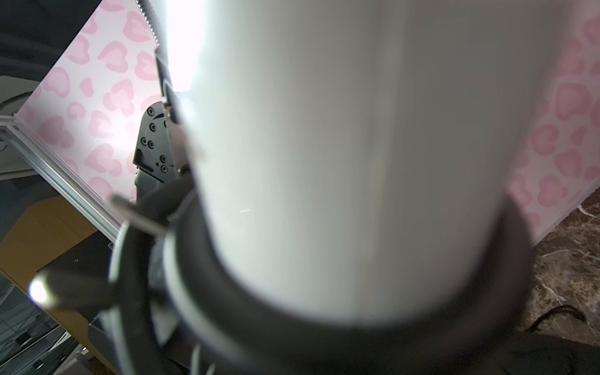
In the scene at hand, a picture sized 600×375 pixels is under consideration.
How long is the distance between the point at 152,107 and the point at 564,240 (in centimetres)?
62.6

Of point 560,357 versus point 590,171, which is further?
point 590,171

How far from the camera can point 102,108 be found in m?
0.646

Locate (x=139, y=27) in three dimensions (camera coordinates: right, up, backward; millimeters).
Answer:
(-322, 306, -604)

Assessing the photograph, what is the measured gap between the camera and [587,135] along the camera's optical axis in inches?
19.97

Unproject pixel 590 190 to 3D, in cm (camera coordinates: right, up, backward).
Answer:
(55.4, -0.5, -47.8)

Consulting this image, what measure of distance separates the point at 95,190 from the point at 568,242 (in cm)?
94.1

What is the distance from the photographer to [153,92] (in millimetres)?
621

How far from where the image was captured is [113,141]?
0.653 meters

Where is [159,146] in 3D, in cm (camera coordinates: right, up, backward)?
(-10.8, 3.0, -23.3)

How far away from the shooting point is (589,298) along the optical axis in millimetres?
358

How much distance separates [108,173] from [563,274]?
0.887 m

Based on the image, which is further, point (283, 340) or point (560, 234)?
point (560, 234)

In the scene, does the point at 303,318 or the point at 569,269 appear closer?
the point at 303,318

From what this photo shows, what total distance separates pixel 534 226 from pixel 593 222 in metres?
0.135

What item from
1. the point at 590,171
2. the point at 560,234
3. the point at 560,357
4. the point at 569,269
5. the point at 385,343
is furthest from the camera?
the point at 590,171

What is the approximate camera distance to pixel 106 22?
2.011ft

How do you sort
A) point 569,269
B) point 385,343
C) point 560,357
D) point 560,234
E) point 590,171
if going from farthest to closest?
point 590,171
point 560,234
point 569,269
point 560,357
point 385,343

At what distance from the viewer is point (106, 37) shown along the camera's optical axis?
2.028 feet

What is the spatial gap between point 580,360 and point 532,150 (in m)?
0.417

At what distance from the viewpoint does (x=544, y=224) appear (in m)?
0.538

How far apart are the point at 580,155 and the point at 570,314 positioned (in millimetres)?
336

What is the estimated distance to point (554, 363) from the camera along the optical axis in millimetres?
267
